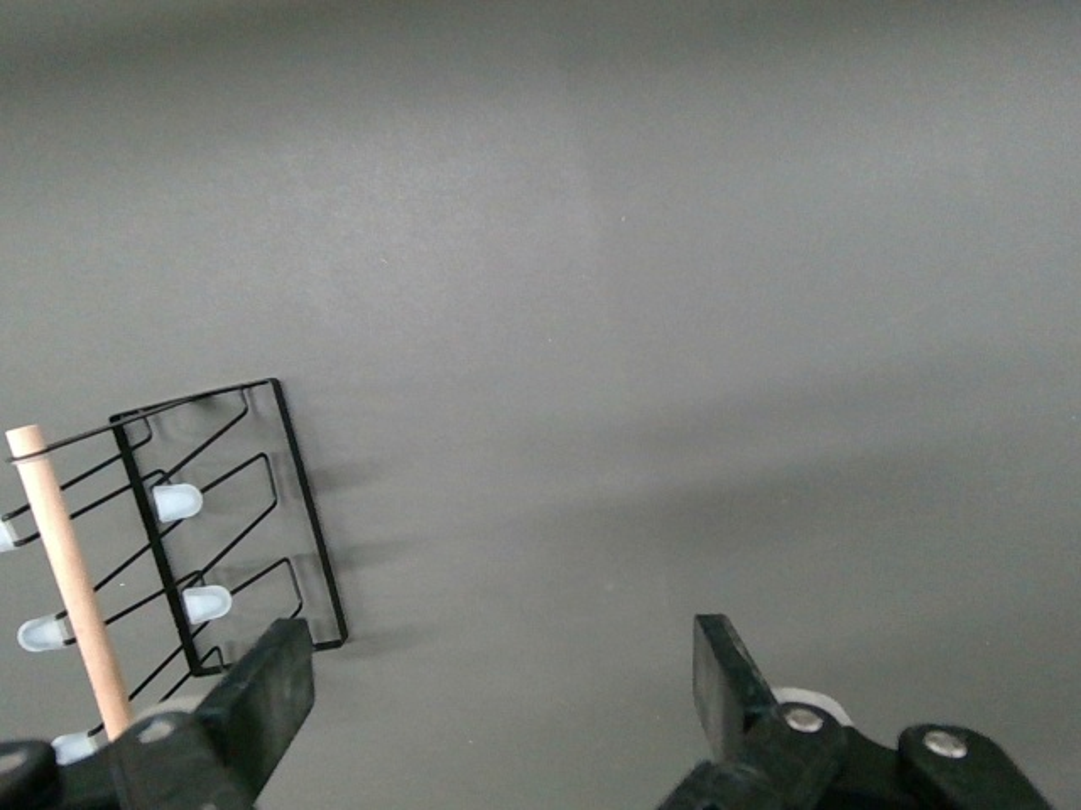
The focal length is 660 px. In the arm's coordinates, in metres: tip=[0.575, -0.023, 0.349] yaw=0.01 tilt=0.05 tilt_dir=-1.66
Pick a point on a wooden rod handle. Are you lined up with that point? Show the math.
Wooden rod handle: at (24, 439)
Spot straight below the gripper: (535, 430)
Gap right in the image ≈ -0.251 m
Gap up in the image ≈ 0.032 m
Image right, in the arm's axes = (cos(yaw), sin(yaw)) = (cos(0.01), sin(0.01)) = (1.000, 0.010)
Image up, in the arm's axes = (-sin(yaw), cos(yaw)) = (-0.010, 1.000)
Move = gap right × image right + gap up × image up = -0.251 × (1.000, 0.010) + 0.032 × (-0.010, 1.000) = (-0.251, 0.029) m
Target = tip + move = (0.575, -0.023) + (-0.251, 0.029) = (0.324, 0.006) m
Length of the move = √((-0.251)² + 0.029²) = 0.253 m
Lined up (within 0.02 m)? 0.253 ≥ 0.02, so no
